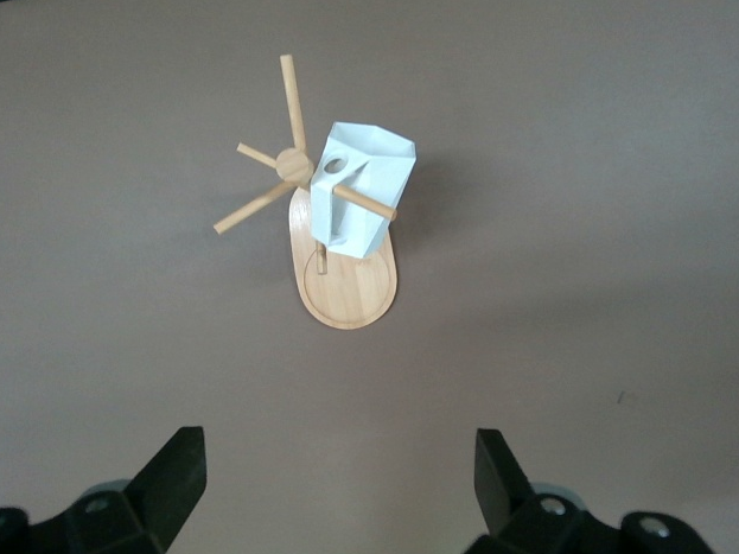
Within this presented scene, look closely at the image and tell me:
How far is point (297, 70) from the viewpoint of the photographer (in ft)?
2.014

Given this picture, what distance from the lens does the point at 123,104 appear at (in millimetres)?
624

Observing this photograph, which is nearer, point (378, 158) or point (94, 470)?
point (378, 158)

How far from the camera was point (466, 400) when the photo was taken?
0.654 meters

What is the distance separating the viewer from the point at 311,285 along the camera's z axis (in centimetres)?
63.6

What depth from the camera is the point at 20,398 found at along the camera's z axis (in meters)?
0.672

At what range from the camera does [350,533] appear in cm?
68.3

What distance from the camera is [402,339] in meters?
0.647

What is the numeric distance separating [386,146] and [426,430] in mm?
434

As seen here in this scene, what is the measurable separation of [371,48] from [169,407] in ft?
1.901

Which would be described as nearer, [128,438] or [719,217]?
[719,217]

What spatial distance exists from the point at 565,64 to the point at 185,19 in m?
0.506

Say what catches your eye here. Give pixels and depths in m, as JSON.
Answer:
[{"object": "post", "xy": [294, 166], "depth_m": 0.342}]

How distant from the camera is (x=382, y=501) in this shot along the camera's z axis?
0.675 meters

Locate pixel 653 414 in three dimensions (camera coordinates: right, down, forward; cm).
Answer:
(40.3, 19.6, 64.6)

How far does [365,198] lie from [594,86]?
0.436 meters

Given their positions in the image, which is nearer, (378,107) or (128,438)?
(378,107)

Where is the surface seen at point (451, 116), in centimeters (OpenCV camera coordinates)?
(10.9, -21.4, 61.5)
